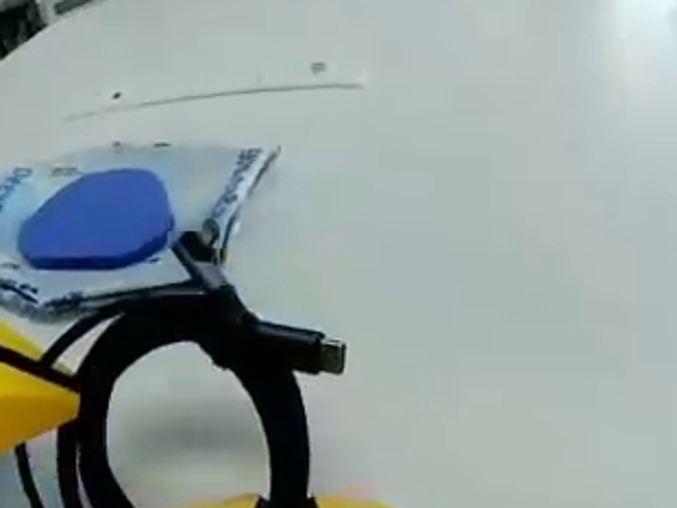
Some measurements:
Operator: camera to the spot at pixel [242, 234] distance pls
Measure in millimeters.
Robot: 242
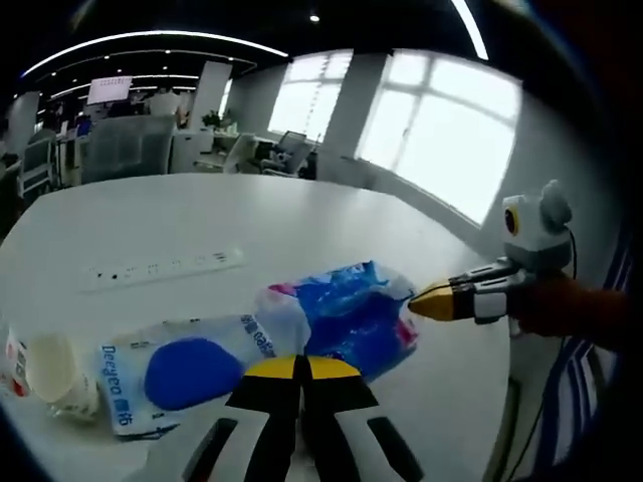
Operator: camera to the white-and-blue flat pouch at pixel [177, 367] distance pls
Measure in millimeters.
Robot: 167
